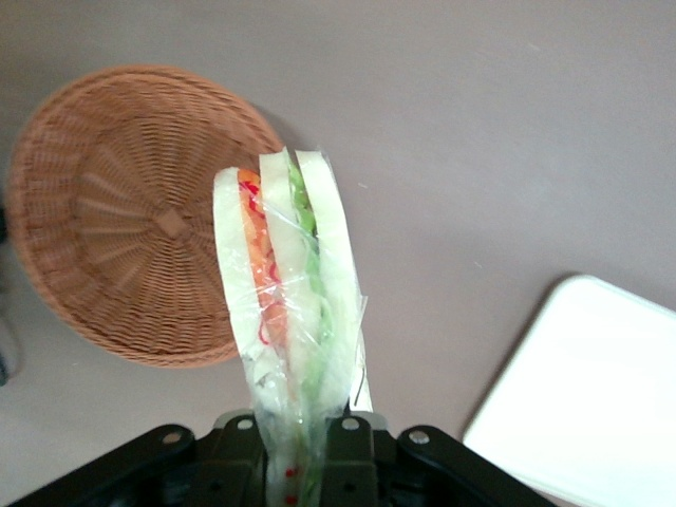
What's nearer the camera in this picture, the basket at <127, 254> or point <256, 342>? point <256, 342>
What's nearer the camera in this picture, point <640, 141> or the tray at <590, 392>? point <640, 141>
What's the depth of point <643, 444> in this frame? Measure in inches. 19.5in
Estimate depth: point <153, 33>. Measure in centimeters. 39.0cm
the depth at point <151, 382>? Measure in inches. 19.7in
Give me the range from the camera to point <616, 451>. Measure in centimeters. 50.0cm
